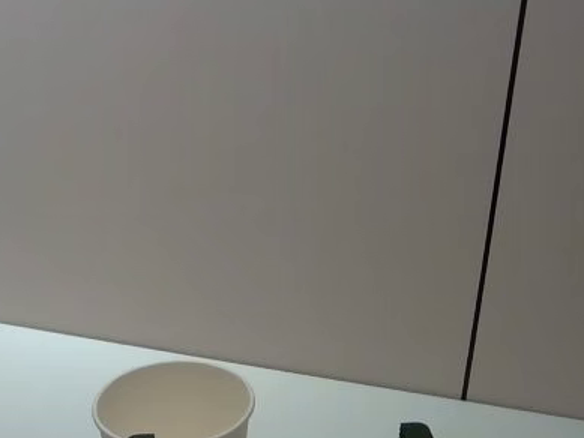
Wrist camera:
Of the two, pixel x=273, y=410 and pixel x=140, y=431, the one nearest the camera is pixel x=140, y=431.
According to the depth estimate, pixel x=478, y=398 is 52.9 centimeters from the camera.
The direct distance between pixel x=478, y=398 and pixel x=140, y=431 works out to 32.0 centimeters.
